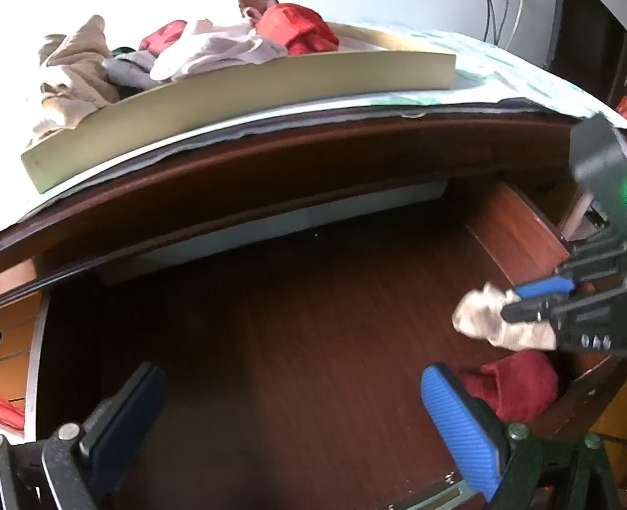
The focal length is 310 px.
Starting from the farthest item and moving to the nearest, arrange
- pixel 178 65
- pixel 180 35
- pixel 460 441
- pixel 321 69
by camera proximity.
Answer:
pixel 180 35, pixel 321 69, pixel 178 65, pixel 460 441

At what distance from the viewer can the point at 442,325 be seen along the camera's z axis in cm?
24.7

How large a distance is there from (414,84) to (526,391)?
23.9cm

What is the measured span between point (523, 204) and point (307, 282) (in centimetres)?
21.6

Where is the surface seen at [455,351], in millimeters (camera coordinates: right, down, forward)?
(120, 78, 230)

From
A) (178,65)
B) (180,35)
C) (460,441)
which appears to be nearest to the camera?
(460,441)

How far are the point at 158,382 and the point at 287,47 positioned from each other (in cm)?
21.5

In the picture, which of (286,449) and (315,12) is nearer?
(286,449)

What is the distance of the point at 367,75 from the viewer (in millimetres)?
178

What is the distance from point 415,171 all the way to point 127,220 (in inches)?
7.07

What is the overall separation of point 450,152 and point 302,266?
0.549 ft

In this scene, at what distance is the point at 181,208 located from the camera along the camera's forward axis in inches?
6.16

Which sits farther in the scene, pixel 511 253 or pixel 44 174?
pixel 511 253

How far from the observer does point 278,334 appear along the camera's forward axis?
24.4 cm

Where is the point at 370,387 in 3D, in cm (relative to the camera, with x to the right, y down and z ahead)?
(4.4, 9.8, 21.4)

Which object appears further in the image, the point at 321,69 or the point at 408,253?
the point at 408,253

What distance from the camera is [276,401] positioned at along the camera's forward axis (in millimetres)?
207

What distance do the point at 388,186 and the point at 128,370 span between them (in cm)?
25.1

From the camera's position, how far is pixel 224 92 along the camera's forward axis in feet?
0.498

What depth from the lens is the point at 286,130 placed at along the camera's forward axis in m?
0.154

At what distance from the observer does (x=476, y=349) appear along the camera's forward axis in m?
0.229

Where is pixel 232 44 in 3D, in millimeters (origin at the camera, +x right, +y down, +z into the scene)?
(-39, -110, 129)

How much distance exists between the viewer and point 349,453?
181mm
